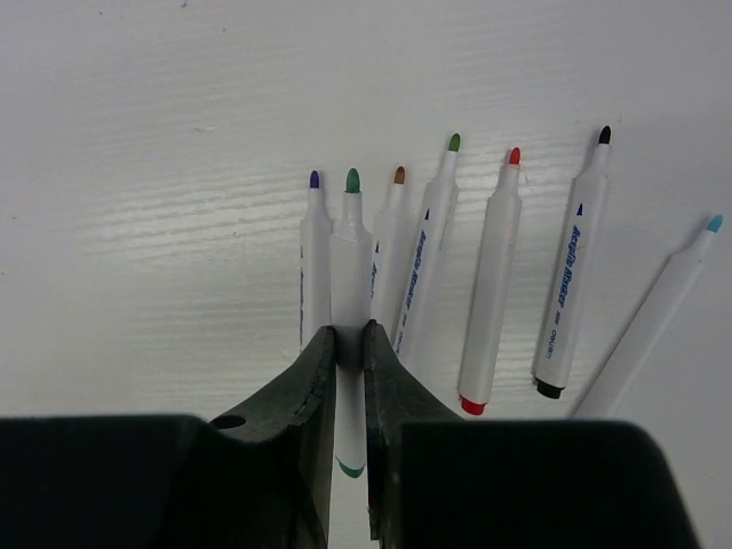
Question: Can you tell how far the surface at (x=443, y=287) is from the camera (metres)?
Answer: About 0.190m

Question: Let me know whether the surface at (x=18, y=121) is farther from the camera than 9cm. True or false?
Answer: True

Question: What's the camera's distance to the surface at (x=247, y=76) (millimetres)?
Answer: About 185mm

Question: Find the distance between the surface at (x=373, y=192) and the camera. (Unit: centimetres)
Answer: About 18.7cm

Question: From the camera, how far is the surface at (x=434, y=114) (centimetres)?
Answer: About 18.2cm

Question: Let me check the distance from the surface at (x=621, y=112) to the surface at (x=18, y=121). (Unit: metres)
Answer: About 0.252m

